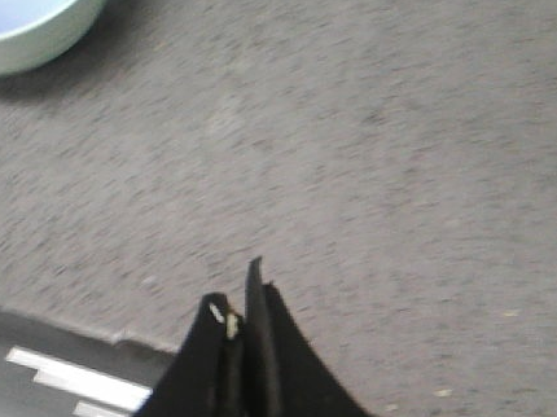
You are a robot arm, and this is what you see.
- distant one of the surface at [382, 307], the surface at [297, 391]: The surface at [382, 307]
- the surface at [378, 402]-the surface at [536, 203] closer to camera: The surface at [378, 402]
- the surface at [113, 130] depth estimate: 321 mm
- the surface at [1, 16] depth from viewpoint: 341 mm
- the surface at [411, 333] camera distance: 278 mm
